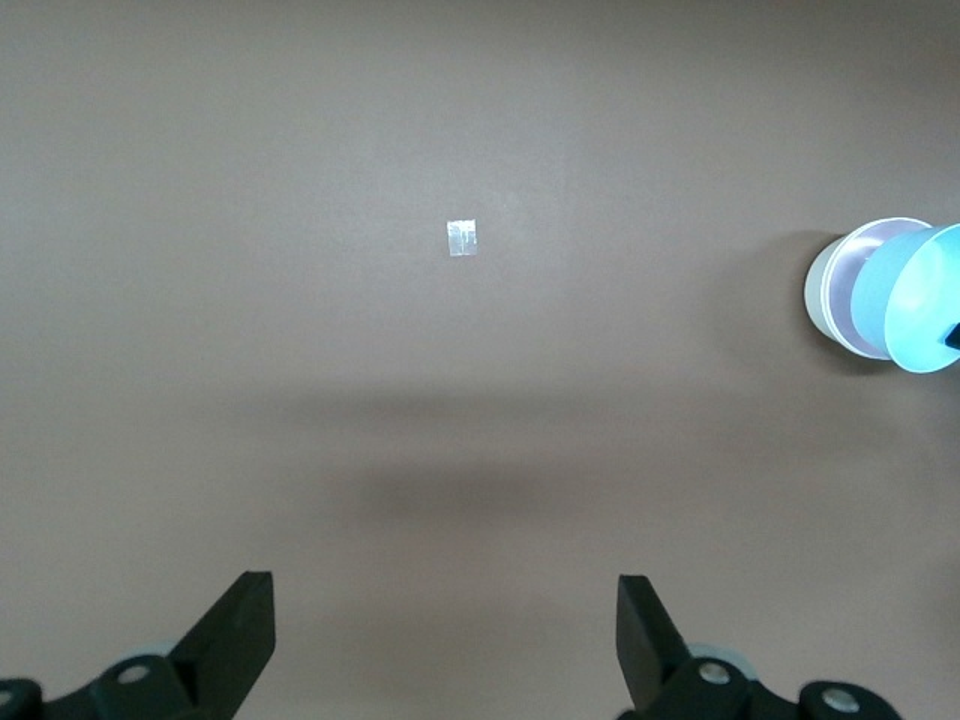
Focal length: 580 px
**Question:** Is the blue bowl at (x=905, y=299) inside 800mm of the manipulator's finger tips? Write 1 for yes and 0 for no.
**Answer:** 1

